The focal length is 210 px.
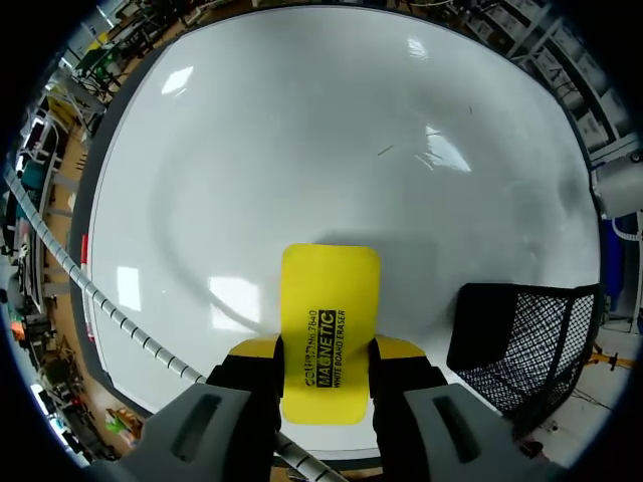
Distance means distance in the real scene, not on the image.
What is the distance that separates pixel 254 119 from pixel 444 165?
16.0 centimetres

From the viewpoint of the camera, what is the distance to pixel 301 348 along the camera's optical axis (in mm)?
90

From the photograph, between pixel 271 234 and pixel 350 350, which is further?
pixel 271 234

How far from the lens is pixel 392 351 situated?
81 millimetres

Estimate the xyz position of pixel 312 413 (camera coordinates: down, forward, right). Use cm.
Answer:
(8.7, 8.5, -0.7)

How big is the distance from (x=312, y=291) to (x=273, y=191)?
0.267 ft

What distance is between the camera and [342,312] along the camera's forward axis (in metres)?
0.092

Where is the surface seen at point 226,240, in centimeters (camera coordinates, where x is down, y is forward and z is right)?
(-0.4, 13.8, -7.1)

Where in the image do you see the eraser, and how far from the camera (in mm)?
(331, 291), 93 mm

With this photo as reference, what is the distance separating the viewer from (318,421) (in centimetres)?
8.4

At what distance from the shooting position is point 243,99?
149 mm

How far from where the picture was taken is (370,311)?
92mm

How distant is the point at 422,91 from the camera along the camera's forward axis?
150mm

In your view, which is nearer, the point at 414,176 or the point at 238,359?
the point at 238,359

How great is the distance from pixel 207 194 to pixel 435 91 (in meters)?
0.233

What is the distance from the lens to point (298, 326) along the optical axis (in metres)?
0.091

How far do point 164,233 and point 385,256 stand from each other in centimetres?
17.5

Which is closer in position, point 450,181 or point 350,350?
point 350,350
